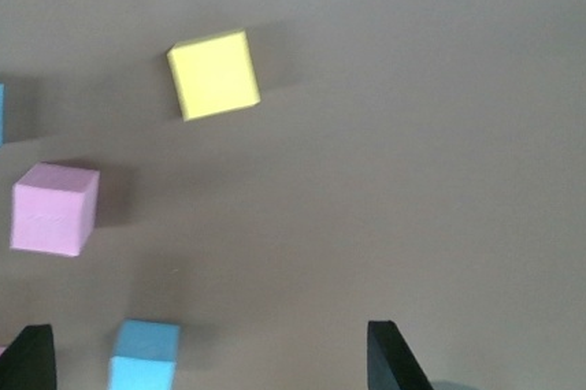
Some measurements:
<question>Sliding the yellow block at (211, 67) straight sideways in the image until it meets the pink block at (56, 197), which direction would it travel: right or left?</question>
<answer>Left</answer>
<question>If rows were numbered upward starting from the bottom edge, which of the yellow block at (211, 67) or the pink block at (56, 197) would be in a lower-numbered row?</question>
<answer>The pink block</answer>
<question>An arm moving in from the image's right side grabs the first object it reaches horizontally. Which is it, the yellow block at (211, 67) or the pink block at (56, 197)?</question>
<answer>The yellow block</answer>
